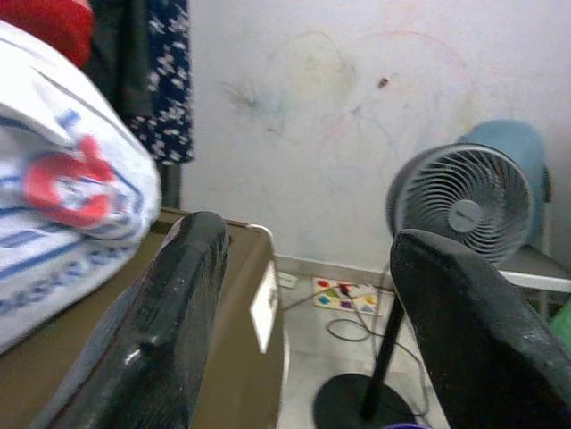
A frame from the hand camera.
In this photo, of the grey pedestal fan at pixel (468, 215) and the white printed bag at pixel (62, 224), the one closer to the camera is the white printed bag.
In this photo, of the point at (181, 136) and the brown case at pixel (242, 358), the one closer to the camera is the brown case at pixel (242, 358).
In this photo, of the point at (237, 266) and the point at (160, 303), the one closer to the camera is the point at (160, 303).
